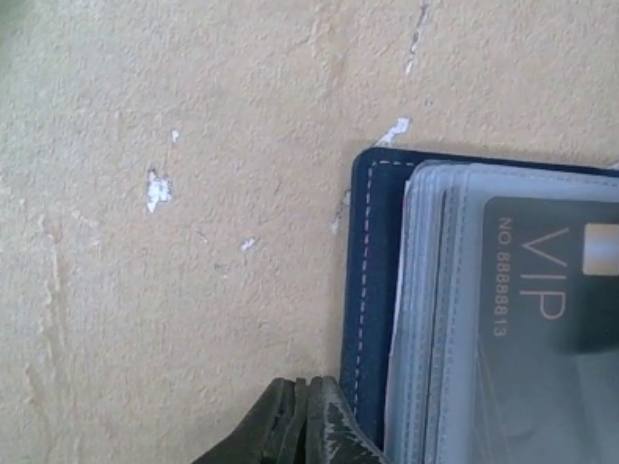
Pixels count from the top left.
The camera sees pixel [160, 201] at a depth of 15.0 centimetres.
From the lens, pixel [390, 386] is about 14.8 centimetres away.
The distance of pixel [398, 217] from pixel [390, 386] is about 3.8 centimetres.
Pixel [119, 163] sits 14.9 centimetres from the camera.
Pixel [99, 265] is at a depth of 14.8 centimetres.
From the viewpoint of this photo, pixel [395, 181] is 15.2 centimetres away.
